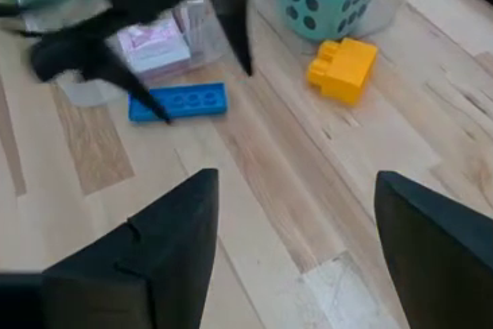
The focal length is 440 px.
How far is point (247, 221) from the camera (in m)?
0.373
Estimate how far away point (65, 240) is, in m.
0.360
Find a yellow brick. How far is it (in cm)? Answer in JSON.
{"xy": [345, 68], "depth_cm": 45.2}
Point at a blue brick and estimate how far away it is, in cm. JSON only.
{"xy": [178, 103], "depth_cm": 43.9}
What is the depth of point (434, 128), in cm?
44.2
